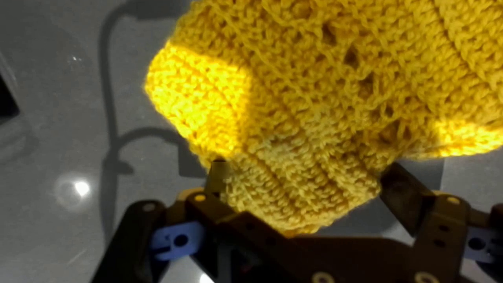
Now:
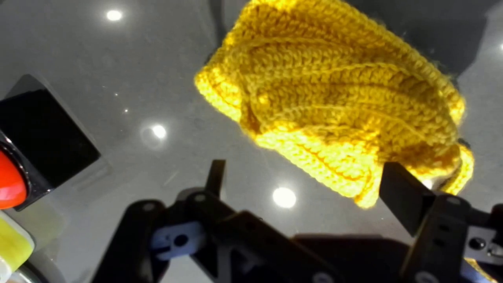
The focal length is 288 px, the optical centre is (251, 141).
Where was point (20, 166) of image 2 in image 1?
out of view
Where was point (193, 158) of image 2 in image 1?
hidden
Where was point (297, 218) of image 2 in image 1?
hidden
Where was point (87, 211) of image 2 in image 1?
out of view
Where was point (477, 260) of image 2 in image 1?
moved
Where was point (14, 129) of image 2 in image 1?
out of view
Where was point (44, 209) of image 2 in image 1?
out of view
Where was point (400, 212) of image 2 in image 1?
on the gripper
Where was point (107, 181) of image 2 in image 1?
[23, 169]
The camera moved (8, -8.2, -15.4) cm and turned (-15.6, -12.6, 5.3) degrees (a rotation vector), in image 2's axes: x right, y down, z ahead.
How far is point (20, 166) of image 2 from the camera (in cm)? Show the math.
Same point in image 1: out of view, so can't triangulate
Estimated depth ≈ 29.8 cm
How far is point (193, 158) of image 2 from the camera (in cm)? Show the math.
Same point in image 1: hidden, so can't triangulate
Estimated depth ≈ 32.8 cm
